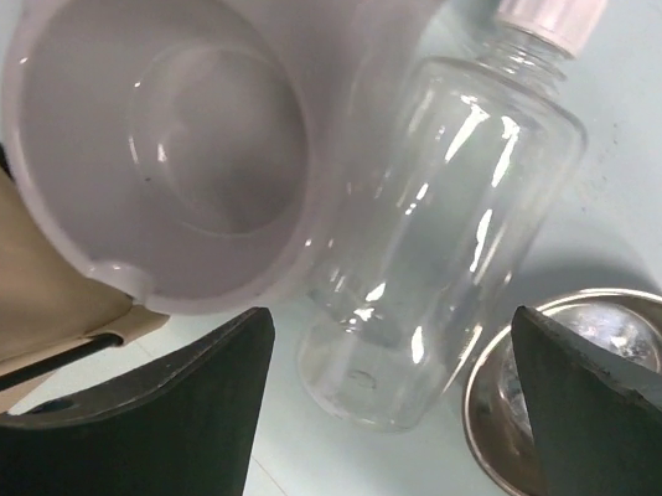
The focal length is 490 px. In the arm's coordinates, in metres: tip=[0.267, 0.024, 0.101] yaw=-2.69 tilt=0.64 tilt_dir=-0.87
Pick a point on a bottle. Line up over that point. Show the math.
Bottle: at (430, 239)
Going straight down, the gripper lands at: (428, 251)
Offset right in the image ~ 0.000 m
Offset up in the image ~ 0.005 m
Image right, in the arm's axes = (cos(yaw), sin(yaw)) = (cos(-2.69), sin(-2.69)) = (-0.900, -0.436)
Image up, in the arm's axes = (-sin(yaw), cos(yaw)) = (0.436, -0.900)
Move = offset right * image right + offset up * image up = 0.000 * (-0.900, -0.436) + 0.005 * (0.436, -0.900) = (0.002, -0.005) m
Goal = tip + move = (0.267, 0.024) + (0.002, -0.005) = (0.269, 0.019) m
Distance to move = sqrt(0.002**2 + (-0.005)**2) = 0.005 m
Lined up before moving (within 0.02 m)? 0.005 < 0.02, so yes
